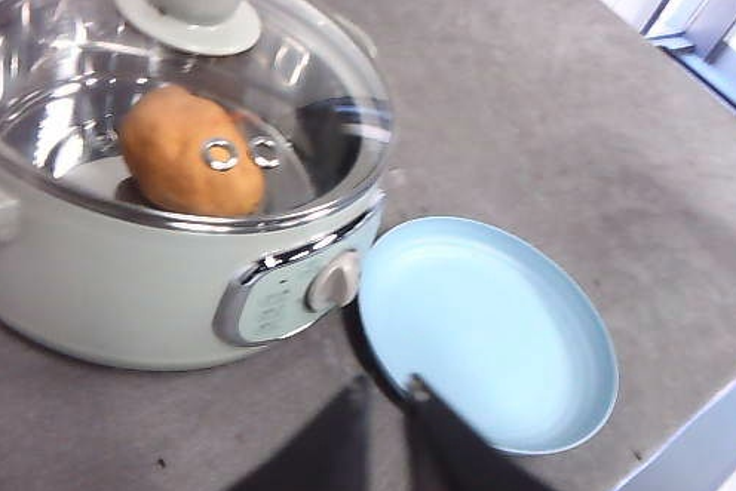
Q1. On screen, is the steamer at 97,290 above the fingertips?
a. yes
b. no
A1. a

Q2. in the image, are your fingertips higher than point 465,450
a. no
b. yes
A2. b

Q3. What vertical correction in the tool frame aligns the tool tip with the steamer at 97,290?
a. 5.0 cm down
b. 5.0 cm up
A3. a

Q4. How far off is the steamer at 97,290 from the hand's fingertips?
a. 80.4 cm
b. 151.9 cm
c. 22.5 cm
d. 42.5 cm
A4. c

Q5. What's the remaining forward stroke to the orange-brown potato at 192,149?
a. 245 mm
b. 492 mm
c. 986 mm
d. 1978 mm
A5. a

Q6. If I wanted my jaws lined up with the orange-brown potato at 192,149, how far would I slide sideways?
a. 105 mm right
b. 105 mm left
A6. b

